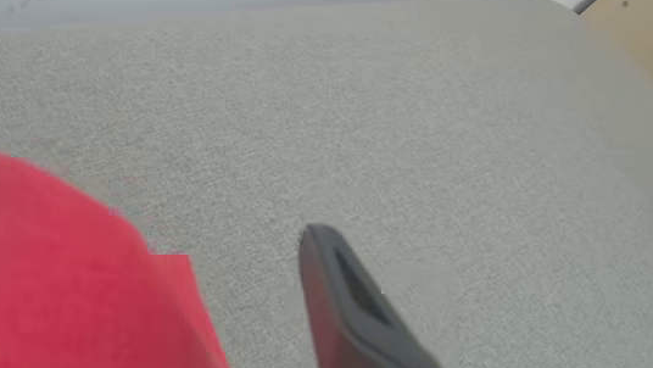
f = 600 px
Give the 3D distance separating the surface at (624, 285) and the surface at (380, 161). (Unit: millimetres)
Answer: about 196 millimetres
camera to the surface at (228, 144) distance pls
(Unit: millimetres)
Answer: about 356 millimetres
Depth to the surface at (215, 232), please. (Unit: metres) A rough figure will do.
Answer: about 0.32 metres
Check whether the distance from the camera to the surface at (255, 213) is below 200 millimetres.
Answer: nope
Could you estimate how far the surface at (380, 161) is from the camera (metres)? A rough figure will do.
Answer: about 0.42 metres
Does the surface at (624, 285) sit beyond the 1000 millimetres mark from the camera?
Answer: nope
